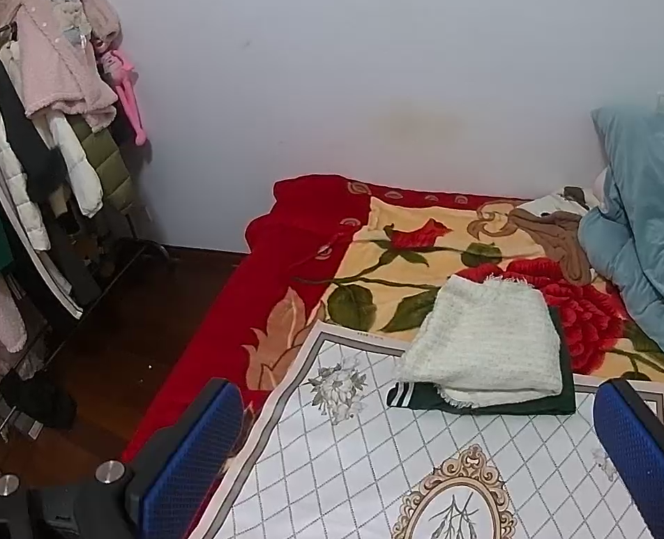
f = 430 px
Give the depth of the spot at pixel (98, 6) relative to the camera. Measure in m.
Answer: approx. 1.23 m
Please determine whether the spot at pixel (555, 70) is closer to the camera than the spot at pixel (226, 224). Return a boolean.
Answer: true
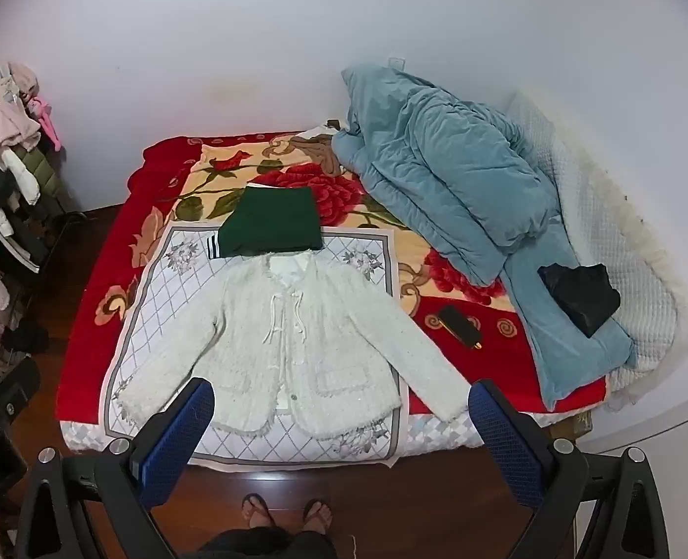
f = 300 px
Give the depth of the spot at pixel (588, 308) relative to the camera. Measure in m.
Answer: approx. 0.90 m
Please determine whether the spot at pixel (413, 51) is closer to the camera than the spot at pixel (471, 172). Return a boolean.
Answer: false
